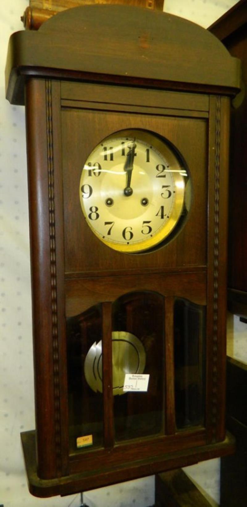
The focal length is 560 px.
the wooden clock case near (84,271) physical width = 30 cm
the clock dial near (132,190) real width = 19 cm
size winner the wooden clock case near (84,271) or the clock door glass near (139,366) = the wooden clock case
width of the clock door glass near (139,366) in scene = 8 cm
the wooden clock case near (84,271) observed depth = 84 cm
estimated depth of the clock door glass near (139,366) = 93 cm
